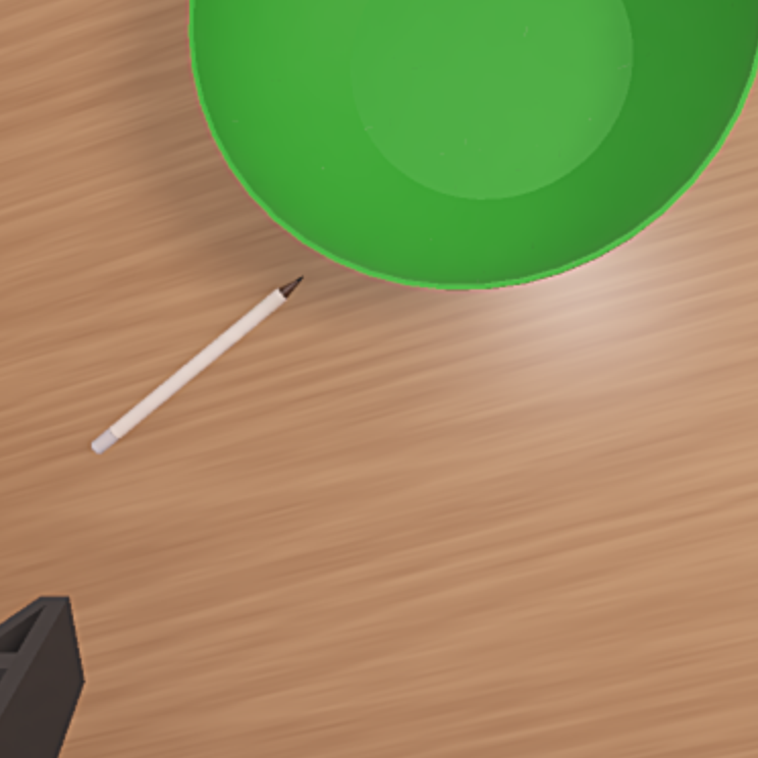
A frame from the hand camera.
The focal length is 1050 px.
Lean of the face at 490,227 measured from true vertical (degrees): 45
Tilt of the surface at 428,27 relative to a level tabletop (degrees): 0
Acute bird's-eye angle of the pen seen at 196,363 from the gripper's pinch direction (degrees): 38
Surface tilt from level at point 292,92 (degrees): 49
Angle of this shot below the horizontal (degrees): 77
